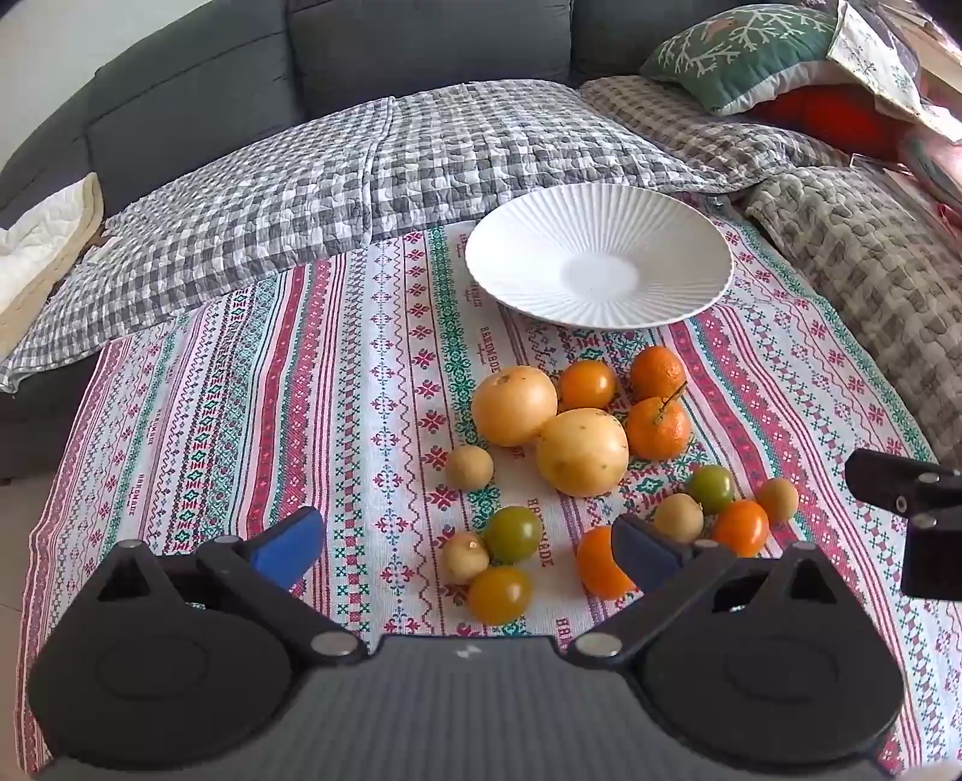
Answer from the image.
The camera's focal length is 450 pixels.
Operator: The white ribbed plate at (589,256) is the target. Which way does the patterned cloth at (325,383) have to move in the image to reach it, right or left?
Robot: Right
Operator: Getting the green tomato at (512,532) to the patterned cloth at (325,383) means moving it which way on screen, right or left?
Robot: Left
Operator: Is the green tomato at (512,532) too wide to fit in the gripper, which opens to 2 in?
Robot: No
Operator: If the robot picked up the patterned cloth at (325,383) and set it down at the green tomato at (512,532), would the object move farther from the camera or closer to the camera?
Robot: Closer
Operator: To be at the green tomato at (512,532), must the white ribbed plate at (589,256) go farther from the camera or closer to it?
Robot: Closer
Operator: For reaching the patterned cloth at (325,383), does the green tomato at (512,532) go up or down in the picture?
Robot: Up
Operator: Which direction in the image, down or up, should the green tomato at (512,532) be moved toward the white ribbed plate at (589,256)?
Robot: Up
